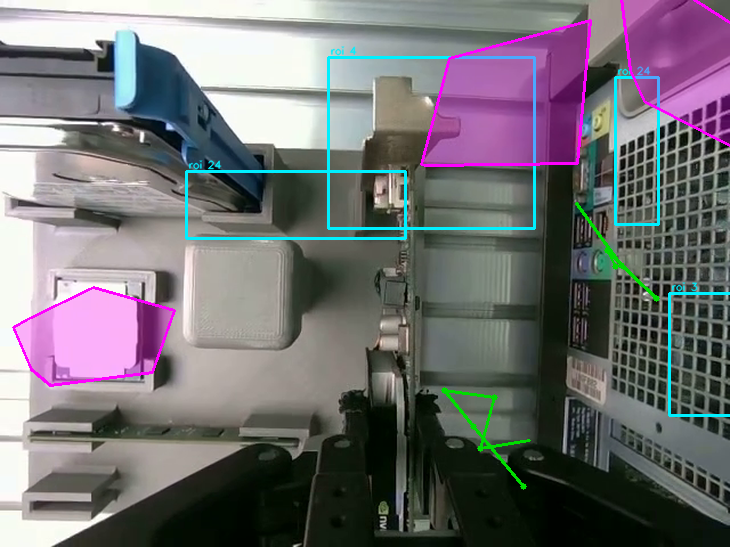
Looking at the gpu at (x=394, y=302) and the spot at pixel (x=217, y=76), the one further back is the spot at pixel (x=217, y=76).
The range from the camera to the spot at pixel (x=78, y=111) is 10.0 centimetres.
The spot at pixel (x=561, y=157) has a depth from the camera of 23.9 centimetres.
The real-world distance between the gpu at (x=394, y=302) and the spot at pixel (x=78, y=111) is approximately 10.5 centimetres.
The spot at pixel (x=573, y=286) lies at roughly 23.6 centimetres from the camera.
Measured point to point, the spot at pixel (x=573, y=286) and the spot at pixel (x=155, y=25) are 27.4 centimetres apart.
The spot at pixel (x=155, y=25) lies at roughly 25.4 centimetres from the camera.
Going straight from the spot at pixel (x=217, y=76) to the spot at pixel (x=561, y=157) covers 19.6 centimetres.
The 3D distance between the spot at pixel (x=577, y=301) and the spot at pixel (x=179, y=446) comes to 22.9 centimetres.
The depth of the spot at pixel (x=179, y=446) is 24.8 centimetres.
